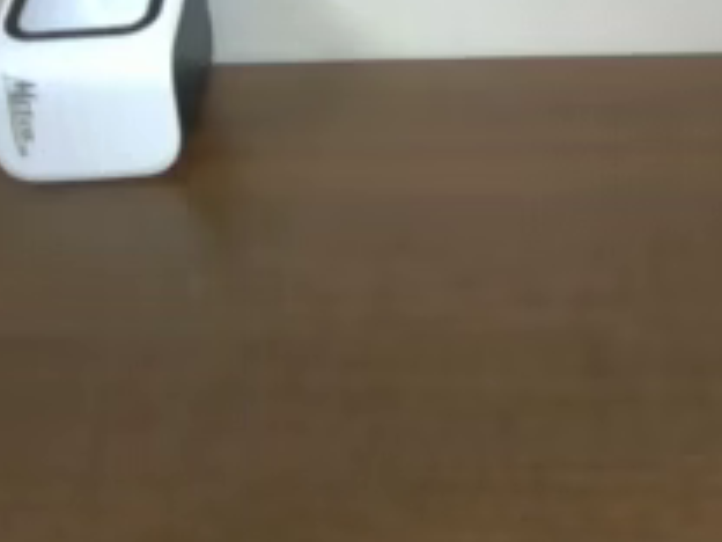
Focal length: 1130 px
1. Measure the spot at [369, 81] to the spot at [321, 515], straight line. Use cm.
Roughly 31.7cm in a straight line.
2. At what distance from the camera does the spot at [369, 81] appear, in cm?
Around 61.1cm.
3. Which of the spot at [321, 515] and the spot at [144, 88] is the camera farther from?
That's the spot at [144, 88].
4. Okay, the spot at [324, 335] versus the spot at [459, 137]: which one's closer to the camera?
That would be the spot at [324, 335].
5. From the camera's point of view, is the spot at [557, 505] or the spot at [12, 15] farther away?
Farther: the spot at [12, 15]
